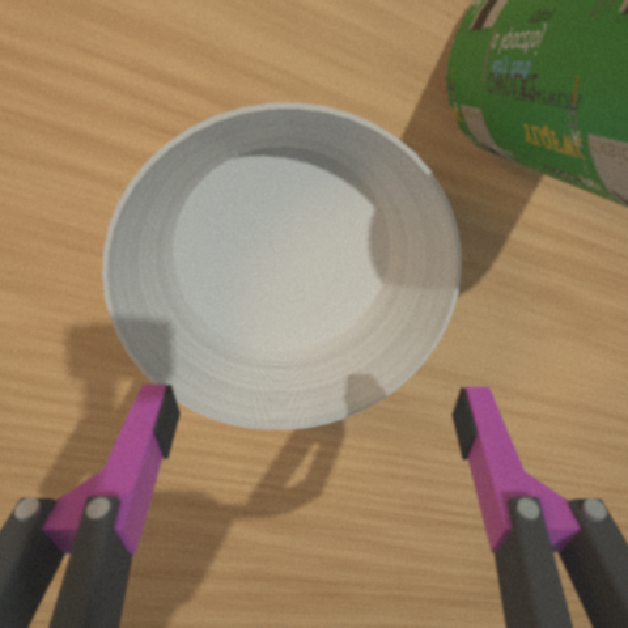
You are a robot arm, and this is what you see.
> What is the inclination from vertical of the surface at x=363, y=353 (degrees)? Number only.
26
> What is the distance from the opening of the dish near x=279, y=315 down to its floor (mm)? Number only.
34
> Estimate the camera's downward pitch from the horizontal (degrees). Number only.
61
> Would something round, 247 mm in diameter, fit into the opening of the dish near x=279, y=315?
no
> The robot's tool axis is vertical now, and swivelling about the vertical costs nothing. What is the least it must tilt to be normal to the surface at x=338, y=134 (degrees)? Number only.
65
